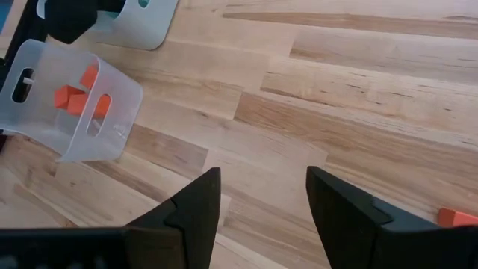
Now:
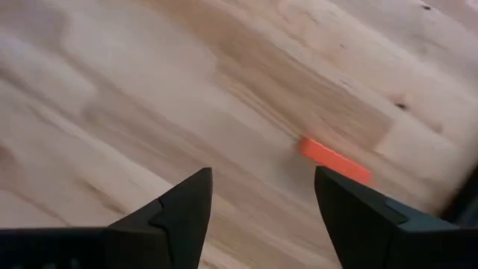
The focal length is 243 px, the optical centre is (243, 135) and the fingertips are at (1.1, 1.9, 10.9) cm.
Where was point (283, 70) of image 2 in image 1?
[391, 146]
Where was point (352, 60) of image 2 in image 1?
[465, 120]
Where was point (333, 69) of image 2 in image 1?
[446, 132]
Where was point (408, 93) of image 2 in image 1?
out of view
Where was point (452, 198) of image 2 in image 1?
out of view
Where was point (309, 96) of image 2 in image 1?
[429, 165]
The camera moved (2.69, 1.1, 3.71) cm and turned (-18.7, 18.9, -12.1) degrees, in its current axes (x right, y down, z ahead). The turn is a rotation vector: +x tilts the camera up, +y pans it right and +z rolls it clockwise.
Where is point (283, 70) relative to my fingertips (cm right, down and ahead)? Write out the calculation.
In image 1: (391, 146)
Lens distortion: small
With the camera's turn undone = (391, 146) rotated by (18.7, -18.9, 12.1) degrees = (302, 89)
Disparity in x = 302 - 283 = 19 px
Pixels from centre = 302 - 243 = 59 px
Depth = (focal length * move right - pixels from centre * move ahead) / disparity = (243 * 2.69 - 59 * 3.71) / 19 = (653.67 - 218.89) / 19 = 434.78 / 19 = 22.9 cm
Right of the camera = (x - centre x) * depth / focal length = (283 - 243) * 22.9 / 243 = 3.8 cm
Down from the camera = (y - centre y) * depth / focal length = (70 - 135) * 22.9 / 243 = -6.1 cm
Offset = (right, down, depth) - fingertips = (3.8, -6.1, 22.9) - (1.1, 1.9, 10.9) = (2.7, -8.0, 12.0) cm
Between the fingers? no
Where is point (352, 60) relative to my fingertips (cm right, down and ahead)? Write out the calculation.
In image 1: (465, 120)
Lens distortion: small
With the camera's turn undone = (465, 120) rotated by (18.7, -18.9, 12.1) degrees = (361, 81)
Disparity in y = 81 - 60 = 21 px
Pixels from centre = 81 - 135 = -54 px
Depth = (focal length * move down - pixels from centre * move ahead) / disparity = (243 * 1.1 - (-54) * 3.71) / 21 = (267.3 - (-200.34)) / 21 = 467.64 / 21 = 22.3 cm
Right of the camera = (x - centre x) * depth / focal length = (352 - 243) * 22.3 / 243 = 10.0 cm
Down from the camera = (y - centre y) * depth / focal length = (60 - 135) * 22.3 / 243 = -6.9 cm
Offset = (right, down, depth) - fingertips = (10.0, -6.9, 22.3) - (1.1, 1.9, 10.9) = (8.9, -8.8, 11.4) cm
Between the fingers? no
